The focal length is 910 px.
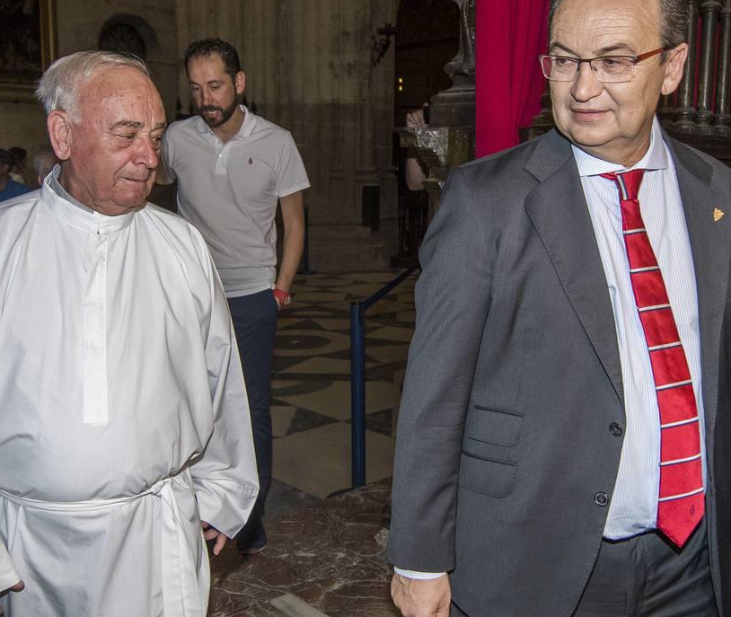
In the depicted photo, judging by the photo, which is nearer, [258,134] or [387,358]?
[258,134]

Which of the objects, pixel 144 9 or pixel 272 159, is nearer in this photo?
pixel 272 159

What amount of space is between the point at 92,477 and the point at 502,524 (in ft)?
2.69

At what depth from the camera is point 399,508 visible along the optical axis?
59.8 inches

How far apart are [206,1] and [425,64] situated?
7.60 meters

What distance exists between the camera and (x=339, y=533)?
3.79 metres

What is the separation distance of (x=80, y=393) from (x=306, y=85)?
39.2ft

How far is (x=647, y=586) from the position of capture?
154cm

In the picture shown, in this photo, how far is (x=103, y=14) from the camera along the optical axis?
1288 centimetres

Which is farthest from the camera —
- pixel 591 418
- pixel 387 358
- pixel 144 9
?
pixel 144 9

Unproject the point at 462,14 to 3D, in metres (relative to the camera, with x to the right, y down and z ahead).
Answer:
(0.36, -1.09, 3.40)

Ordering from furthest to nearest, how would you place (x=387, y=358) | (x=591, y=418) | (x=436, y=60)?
(x=436, y=60) > (x=387, y=358) > (x=591, y=418)

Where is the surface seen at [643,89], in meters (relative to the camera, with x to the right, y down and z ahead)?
(0.46, -0.36, 1.51)

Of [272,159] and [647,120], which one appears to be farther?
[272,159]

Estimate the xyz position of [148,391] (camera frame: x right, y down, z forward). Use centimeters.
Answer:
(-44, 17, 185)

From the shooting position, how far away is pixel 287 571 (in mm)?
3422

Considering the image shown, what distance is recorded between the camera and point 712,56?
12.3 ft

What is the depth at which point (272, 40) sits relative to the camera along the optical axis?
518 inches

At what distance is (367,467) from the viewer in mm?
4739

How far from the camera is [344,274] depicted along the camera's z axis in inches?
507

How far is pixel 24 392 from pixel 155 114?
24.6 inches

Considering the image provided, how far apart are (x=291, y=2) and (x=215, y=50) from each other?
10335 mm

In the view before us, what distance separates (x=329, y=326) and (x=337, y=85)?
18.6 ft
